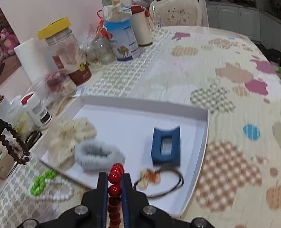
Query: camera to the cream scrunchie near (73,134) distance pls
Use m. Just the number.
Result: 0.330
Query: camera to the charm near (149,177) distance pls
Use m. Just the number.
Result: 0.251
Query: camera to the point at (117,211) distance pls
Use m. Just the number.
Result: 0.107
